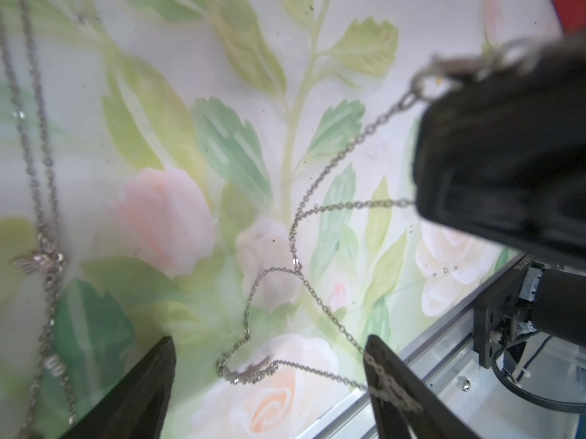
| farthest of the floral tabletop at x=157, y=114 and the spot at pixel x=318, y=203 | the spot at pixel x=318, y=203 |
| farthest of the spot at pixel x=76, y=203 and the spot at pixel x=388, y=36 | the spot at pixel x=388, y=36 |
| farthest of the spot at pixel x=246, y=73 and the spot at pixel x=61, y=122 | the spot at pixel x=246, y=73 |
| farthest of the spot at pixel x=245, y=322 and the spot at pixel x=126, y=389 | the spot at pixel x=245, y=322 |
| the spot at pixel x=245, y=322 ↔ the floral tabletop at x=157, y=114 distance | 89mm |
